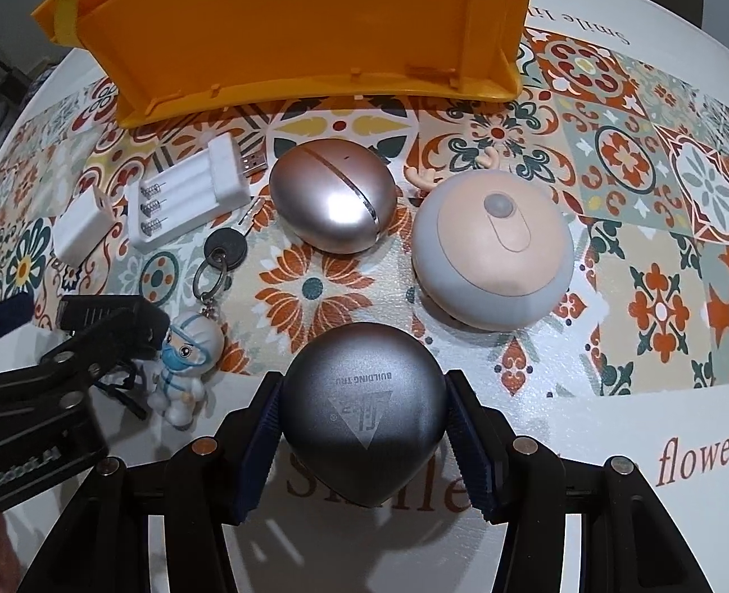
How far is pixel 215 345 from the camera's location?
139 mm

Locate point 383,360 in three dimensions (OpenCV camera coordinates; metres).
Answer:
(0.006, 0.019, 0.103)

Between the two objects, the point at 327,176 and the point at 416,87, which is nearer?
the point at 327,176

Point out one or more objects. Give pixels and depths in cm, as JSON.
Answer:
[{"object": "rose-gold egg case", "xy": [333, 202], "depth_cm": 13.9}, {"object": "peach round gadget", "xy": [494, 253], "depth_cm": 12.1}, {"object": "masked figurine", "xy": [184, 359], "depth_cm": 13.0}, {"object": "grey egg-shaped case", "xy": [361, 421], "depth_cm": 9.6}]

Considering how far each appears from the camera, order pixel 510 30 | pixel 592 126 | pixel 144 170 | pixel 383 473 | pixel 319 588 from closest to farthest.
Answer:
pixel 383 473
pixel 319 588
pixel 510 30
pixel 592 126
pixel 144 170

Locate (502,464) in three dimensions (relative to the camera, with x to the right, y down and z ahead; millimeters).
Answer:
(32, 39, 70)

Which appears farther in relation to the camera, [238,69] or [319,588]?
[238,69]

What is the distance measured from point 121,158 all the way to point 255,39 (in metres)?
0.145

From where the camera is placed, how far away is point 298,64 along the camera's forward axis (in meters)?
0.172

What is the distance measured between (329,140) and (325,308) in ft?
0.258

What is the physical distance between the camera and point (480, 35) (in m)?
0.134

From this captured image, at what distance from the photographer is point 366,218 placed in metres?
0.138

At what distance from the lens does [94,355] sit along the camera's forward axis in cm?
9.5

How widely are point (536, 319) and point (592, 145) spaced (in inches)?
5.24

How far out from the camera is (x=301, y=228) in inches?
5.67

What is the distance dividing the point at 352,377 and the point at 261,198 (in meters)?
0.117

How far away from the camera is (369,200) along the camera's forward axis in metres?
0.139

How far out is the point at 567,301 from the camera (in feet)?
0.474
